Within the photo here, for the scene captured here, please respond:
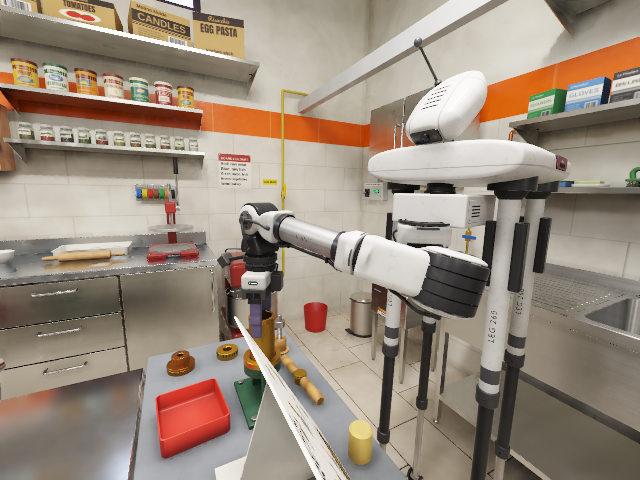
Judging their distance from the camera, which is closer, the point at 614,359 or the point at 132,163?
the point at 614,359

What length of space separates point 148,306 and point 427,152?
1.845 metres

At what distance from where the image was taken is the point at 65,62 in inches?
76.24

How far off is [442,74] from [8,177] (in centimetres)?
312.6

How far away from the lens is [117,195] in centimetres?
218.3

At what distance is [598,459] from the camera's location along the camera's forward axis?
1.264 metres

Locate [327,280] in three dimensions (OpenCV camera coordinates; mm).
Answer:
(83, 448, 3179)

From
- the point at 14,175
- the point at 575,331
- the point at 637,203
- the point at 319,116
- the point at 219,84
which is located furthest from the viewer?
the point at 319,116

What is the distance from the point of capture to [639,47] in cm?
129.0

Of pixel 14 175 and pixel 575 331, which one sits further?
pixel 14 175

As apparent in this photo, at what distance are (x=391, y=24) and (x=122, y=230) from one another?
2.934 meters

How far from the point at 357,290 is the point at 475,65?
2373 millimetres

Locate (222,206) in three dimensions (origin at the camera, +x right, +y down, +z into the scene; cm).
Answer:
(-86.4, -29.7, 254.6)

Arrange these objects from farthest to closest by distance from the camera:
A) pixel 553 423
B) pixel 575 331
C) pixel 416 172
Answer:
pixel 553 423 → pixel 575 331 → pixel 416 172

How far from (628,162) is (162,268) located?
2.518 metres

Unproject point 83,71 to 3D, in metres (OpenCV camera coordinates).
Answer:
(-1.513, -1.078, 1.839)

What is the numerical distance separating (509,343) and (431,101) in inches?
31.98

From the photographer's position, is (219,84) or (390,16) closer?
(219,84)

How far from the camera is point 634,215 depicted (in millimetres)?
1336

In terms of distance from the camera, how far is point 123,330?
1.776 m

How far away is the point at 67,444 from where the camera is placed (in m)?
0.523

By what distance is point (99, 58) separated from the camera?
201.3 cm

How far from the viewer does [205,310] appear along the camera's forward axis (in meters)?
1.973
